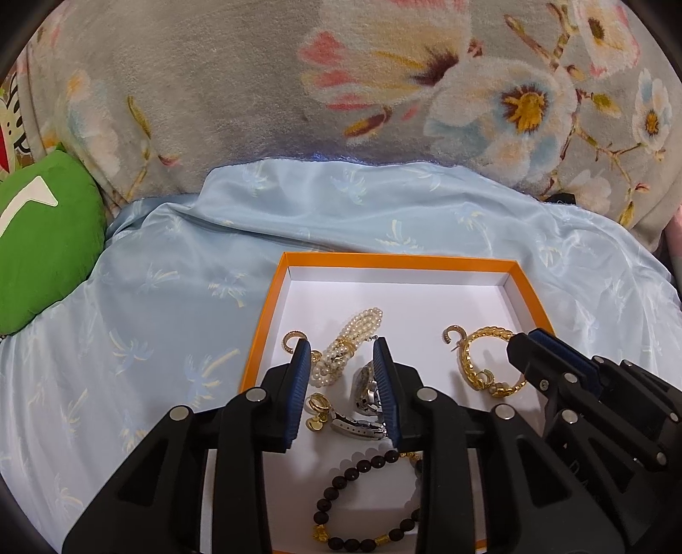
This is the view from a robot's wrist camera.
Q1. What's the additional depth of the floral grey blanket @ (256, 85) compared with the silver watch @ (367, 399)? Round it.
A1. around 8 cm

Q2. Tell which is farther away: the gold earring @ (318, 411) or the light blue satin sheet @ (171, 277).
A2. the light blue satin sheet

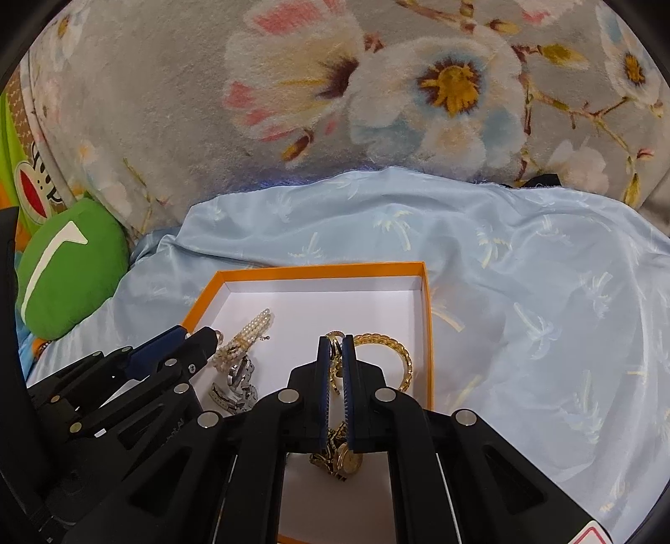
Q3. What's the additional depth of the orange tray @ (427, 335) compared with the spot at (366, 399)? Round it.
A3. around 9 cm

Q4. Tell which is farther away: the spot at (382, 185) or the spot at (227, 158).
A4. the spot at (227, 158)

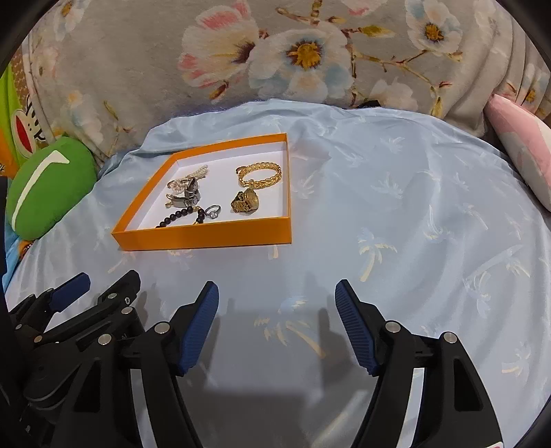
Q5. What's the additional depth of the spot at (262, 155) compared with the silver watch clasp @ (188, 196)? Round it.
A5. around 7 cm

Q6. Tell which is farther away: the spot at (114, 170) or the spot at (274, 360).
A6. the spot at (114, 170)

